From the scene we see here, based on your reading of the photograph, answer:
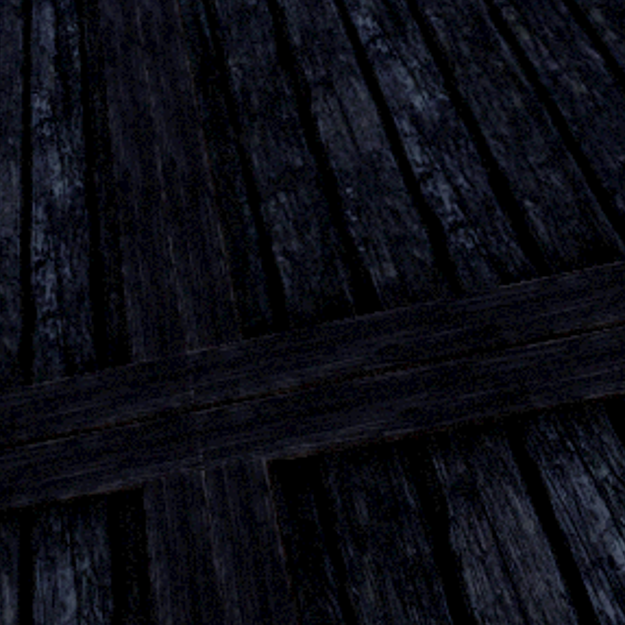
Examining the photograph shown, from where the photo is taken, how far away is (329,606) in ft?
5.12

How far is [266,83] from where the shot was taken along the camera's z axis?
2341 millimetres

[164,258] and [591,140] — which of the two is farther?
[591,140]

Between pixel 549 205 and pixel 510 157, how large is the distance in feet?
0.63

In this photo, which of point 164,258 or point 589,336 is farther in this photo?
point 164,258

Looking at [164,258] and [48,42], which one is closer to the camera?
[164,258]

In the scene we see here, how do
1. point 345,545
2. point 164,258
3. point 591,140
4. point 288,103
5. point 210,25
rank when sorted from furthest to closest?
point 210,25 > point 288,103 > point 591,140 > point 164,258 > point 345,545

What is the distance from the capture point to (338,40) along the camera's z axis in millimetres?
2418

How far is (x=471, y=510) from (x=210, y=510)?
58 cm

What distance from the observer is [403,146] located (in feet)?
7.14

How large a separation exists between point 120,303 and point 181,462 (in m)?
0.53

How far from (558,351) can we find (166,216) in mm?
1107

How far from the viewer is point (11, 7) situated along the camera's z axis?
105 inches

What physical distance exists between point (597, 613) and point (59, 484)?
1.20 m

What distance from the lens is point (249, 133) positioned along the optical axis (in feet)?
7.34

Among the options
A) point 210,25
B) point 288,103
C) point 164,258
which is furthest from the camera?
point 210,25

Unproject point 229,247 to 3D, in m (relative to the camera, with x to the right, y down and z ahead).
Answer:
(-0.26, -0.19, 2.03)

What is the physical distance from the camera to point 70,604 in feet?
5.13

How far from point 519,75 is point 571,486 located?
4.17ft

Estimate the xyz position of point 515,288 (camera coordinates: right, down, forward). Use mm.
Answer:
(485, -65, 1881)

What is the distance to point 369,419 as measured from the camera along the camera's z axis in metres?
1.72

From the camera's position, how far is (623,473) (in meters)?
1.69

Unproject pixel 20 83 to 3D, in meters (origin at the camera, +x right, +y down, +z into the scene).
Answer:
(-1.10, -0.86, 2.44)
